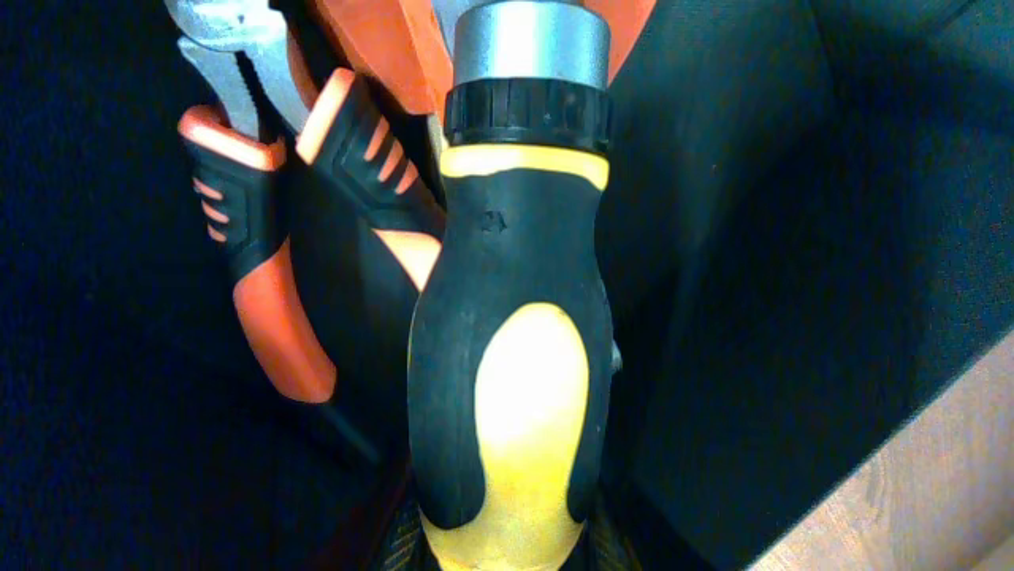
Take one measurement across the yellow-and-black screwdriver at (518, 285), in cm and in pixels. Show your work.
Real size: about 2.6 cm
Edges: (426, 285), (602, 285)
Size in the image = 602 - 426 = 176 px
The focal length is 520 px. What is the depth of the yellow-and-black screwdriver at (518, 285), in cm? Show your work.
Distance = focal length * real size / size in the image = 520 * 2.6 / 176 = 7.7 cm
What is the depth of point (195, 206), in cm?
10.8
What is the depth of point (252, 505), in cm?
10.1
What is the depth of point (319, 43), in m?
0.098
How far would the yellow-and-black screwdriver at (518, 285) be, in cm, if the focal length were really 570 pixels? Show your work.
Distance = focal length * real size / size in the image = 570 * 2.6 / 176 = 8.4 cm
